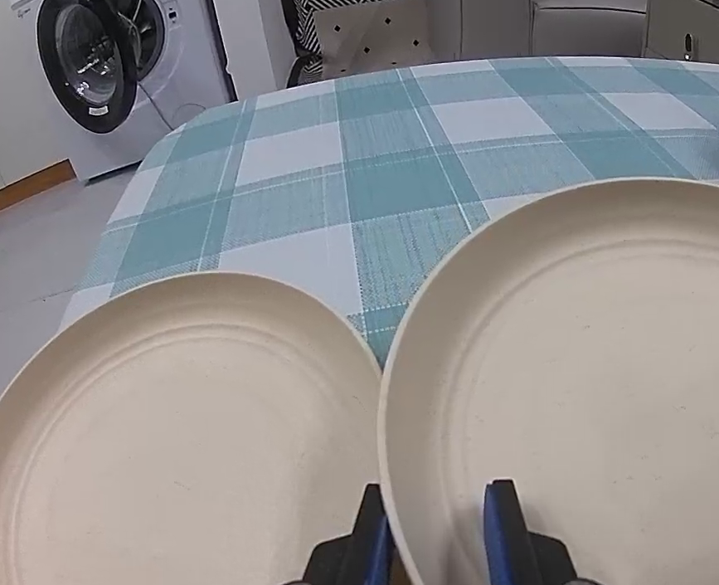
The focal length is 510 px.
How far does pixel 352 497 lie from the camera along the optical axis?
157 millimetres

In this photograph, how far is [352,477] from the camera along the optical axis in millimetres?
163

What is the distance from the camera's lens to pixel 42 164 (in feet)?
5.351

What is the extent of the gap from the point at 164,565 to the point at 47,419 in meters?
0.102

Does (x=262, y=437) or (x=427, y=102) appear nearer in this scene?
(x=262, y=437)

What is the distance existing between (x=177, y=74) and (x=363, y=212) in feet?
4.524

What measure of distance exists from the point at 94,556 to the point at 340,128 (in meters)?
0.333

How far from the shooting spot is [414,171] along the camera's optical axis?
318 mm

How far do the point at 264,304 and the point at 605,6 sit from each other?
1318 millimetres

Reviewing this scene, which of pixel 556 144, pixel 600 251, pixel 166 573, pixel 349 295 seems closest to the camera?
pixel 166 573

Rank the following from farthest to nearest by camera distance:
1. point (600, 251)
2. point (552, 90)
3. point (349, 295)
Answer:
point (552, 90), point (349, 295), point (600, 251)

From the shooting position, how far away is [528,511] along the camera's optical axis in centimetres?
12.5

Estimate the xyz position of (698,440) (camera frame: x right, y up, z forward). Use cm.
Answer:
(10.4, -4.3, 12.7)

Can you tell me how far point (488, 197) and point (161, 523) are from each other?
0.771ft

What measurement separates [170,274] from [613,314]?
0.768 feet

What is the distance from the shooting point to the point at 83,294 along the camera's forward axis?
0.956ft

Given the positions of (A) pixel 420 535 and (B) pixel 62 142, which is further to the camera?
(B) pixel 62 142

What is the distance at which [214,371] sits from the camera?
0.211 m

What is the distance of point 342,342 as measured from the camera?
0.190m

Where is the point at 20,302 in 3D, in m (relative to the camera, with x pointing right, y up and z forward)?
(-0.939, 0.011, 1.176)

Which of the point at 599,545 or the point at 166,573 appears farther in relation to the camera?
the point at 166,573

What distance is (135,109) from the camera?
1428mm

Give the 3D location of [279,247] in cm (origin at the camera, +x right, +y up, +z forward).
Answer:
(-4.4, 2.5, 28.1)
